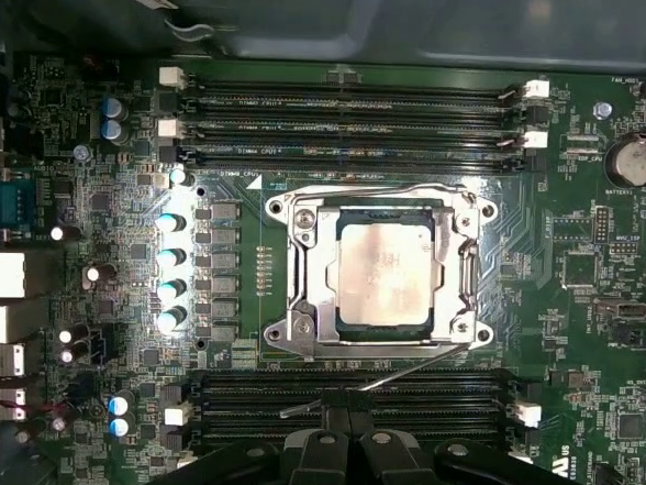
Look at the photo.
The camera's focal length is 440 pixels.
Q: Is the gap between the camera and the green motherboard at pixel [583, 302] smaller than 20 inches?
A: Yep.
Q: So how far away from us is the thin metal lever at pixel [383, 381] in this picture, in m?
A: 0.196 metres.
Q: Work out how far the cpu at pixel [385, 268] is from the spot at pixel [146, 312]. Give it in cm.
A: 10.6 centimetres.
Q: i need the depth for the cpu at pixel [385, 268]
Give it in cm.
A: 18.8 centimetres.
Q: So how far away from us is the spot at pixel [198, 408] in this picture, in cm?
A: 18.5 centimetres.
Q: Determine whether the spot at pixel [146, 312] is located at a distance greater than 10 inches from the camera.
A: Nope.
